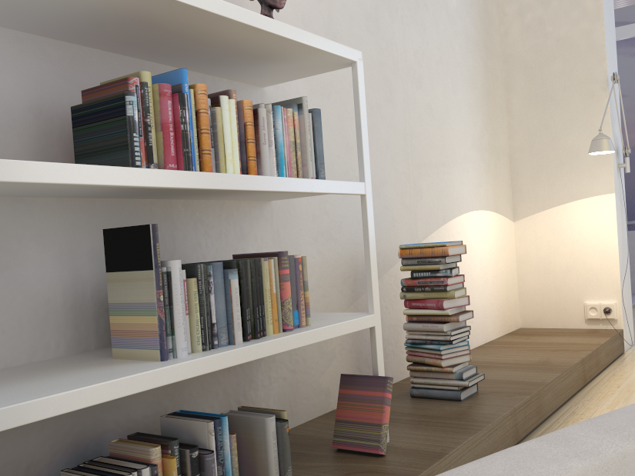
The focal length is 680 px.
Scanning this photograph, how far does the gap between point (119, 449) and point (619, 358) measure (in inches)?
144

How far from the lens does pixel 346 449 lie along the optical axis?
7.63 ft

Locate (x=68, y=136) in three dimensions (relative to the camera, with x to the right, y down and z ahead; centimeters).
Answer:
(-71, -29, 196)

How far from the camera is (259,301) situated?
1979 mm

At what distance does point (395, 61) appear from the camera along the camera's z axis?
3.61 meters

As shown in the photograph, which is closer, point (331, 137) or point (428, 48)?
point (331, 137)

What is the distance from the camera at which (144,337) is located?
1.71 metres

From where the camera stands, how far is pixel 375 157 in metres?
3.38

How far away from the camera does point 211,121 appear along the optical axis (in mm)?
1887

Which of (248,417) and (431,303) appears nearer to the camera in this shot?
(248,417)

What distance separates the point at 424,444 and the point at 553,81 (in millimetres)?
3303

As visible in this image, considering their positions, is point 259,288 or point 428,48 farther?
point 428,48

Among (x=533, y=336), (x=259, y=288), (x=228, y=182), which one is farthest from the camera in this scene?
(x=533, y=336)

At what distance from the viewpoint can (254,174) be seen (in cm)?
200

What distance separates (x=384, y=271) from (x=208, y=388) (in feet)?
4.30

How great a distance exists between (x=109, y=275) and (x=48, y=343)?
0.28 meters

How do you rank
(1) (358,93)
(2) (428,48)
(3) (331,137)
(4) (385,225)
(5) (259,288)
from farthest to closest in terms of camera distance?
(2) (428,48), (4) (385,225), (3) (331,137), (1) (358,93), (5) (259,288)

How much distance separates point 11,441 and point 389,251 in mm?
2085

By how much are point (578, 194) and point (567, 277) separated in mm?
587

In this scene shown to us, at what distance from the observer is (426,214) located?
12.5 ft

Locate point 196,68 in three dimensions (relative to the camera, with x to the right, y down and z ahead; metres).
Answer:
(-0.41, -0.58, 2.34)

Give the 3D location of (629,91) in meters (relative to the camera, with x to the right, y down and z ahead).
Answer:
(5.16, -2.42, 11.27)

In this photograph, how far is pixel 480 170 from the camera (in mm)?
4515
